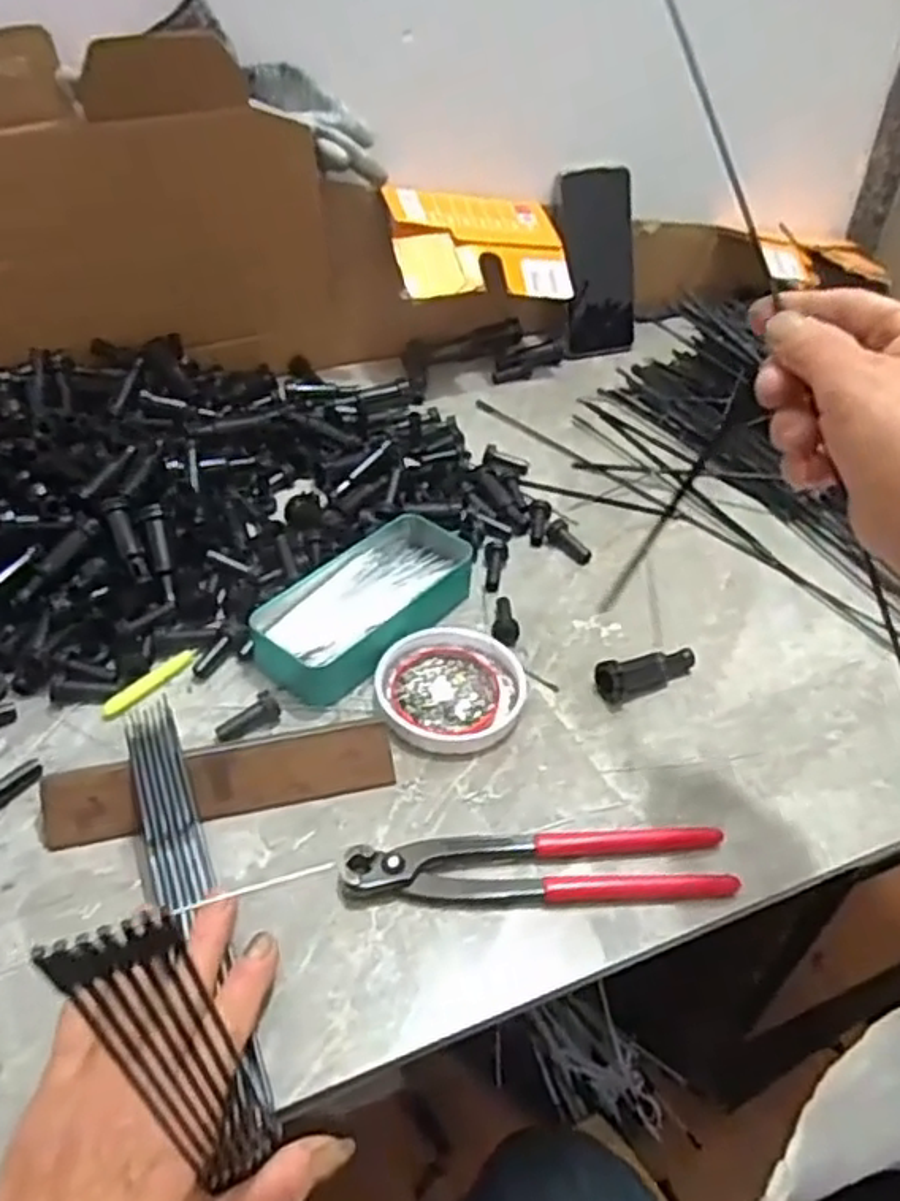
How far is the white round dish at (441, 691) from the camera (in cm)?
54.0
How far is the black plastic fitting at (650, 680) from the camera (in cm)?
55.5
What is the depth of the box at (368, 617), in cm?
57.2
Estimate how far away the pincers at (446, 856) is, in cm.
45.2
